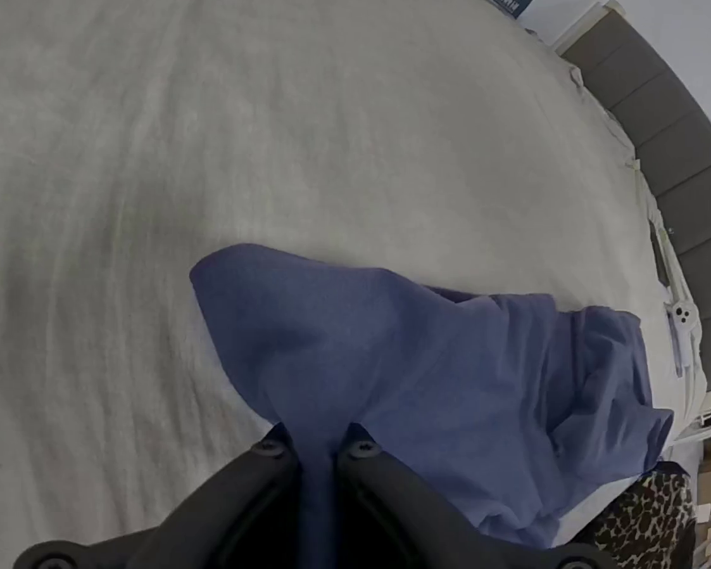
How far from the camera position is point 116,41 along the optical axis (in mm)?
144

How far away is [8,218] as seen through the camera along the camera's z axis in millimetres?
96

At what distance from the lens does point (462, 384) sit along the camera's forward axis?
0.543 feet

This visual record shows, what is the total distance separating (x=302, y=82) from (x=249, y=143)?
0.073 metres

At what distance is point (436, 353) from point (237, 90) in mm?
176

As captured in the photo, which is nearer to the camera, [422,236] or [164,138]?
[164,138]

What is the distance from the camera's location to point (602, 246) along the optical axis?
415 mm

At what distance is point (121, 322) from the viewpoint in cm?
11.4

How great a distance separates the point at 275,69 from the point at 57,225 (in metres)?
0.163

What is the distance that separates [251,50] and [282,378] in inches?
8.06

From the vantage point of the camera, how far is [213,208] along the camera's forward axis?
0.489ft

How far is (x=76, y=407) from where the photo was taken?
0.095 meters

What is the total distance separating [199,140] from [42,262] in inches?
3.70

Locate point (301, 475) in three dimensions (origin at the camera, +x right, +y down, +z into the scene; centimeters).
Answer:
(-1.3, 5.2, 8.8)

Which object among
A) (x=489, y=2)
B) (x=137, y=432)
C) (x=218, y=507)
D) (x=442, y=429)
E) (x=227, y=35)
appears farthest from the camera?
(x=489, y=2)

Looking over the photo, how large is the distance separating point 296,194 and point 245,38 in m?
0.128

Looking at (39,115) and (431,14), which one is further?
(431,14)

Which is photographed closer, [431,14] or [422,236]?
[422,236]

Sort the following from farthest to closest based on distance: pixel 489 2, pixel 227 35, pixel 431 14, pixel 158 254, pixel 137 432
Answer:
pixel 489 2 → pixel 431 14 → pixel 227 35 → pixel 158 254 → pixel 137 432

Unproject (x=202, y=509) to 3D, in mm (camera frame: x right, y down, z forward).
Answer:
(-31, 48, 62)

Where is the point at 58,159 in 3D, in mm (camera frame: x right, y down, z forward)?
(-129, -54, 114)

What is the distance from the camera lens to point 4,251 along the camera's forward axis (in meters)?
0.093

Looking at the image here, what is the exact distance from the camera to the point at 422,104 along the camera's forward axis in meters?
0.276
